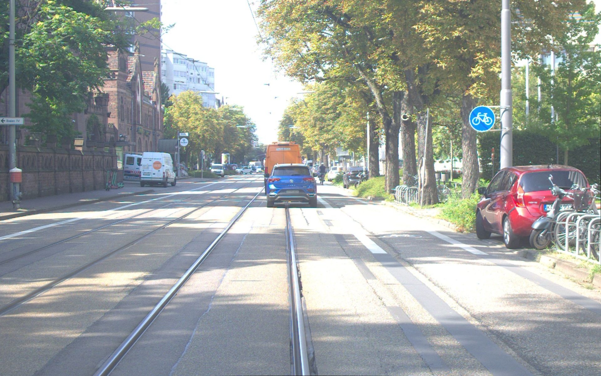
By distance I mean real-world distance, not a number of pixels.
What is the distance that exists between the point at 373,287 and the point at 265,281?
141 cm

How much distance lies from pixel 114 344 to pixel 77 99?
42.9 metres

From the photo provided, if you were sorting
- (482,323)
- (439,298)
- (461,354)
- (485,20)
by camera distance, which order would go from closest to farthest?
1. (461,354)
2. (482,323)
3. (439,298)
4. (485,20)

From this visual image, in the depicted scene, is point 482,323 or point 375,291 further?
point 375,291

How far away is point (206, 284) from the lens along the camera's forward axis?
1336 cm

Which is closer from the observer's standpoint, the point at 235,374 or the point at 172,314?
the point at 235,374

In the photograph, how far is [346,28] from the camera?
50.4 meters

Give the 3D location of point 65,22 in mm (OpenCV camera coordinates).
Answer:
(-10294, -7085, 47393)

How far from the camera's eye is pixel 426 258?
55.7 ft

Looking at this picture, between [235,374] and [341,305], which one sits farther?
[341,305]

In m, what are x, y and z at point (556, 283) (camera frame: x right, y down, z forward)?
(3.34, 1.27, 13.88)

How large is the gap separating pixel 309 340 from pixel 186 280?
510cm

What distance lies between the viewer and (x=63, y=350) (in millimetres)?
8673

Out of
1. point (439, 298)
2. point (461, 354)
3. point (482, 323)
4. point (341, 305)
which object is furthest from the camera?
point (439, 298)

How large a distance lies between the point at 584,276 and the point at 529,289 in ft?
7.58

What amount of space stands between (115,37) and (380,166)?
19399mm

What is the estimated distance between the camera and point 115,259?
16648 mm

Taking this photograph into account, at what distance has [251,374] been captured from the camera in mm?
7729

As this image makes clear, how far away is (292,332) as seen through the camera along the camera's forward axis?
9560 millimetres

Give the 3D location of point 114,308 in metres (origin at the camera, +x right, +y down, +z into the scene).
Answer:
(-1.91, 1.28, 11.17)

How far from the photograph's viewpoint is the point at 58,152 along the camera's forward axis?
4991 cm

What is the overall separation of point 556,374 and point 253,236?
14274 millimetres

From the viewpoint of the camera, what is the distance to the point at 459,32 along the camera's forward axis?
26534mm
